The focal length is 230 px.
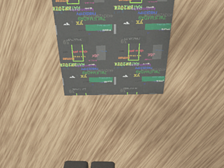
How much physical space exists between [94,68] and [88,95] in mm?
61

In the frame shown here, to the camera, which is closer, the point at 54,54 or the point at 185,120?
the point at 54,54

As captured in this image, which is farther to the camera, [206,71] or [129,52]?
[206,71]

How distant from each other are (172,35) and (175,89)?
0.309ft

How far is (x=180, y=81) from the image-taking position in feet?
1.223

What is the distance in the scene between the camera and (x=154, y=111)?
40.1cm

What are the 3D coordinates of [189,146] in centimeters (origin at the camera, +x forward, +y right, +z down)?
(44.5, 15.0, 12.1)

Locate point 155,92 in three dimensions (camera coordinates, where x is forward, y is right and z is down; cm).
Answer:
(36.6, 6.9, 1.4)

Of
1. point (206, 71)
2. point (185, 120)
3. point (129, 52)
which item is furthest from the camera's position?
point (185, 120)

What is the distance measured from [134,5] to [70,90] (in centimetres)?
16.0

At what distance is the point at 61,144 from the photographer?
437mm

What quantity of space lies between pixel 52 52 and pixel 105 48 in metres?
0.082

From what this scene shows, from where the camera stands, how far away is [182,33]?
0.333m

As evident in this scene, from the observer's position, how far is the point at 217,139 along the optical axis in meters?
0.437

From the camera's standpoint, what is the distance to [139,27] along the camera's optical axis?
0.313 m

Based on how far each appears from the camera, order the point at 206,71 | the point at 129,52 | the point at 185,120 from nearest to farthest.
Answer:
1. the point at 129,52
2. the point at 206,71
3. the point at 185,120

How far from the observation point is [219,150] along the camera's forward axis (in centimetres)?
45.2

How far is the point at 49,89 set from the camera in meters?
0.375

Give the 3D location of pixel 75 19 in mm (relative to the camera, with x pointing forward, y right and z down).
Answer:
(306, -49, -86)

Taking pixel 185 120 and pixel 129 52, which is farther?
pixel 185 120

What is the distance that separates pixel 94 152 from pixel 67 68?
19.3 centimetres

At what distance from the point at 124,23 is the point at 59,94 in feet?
0.523

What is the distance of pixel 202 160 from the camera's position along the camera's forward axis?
465 mm
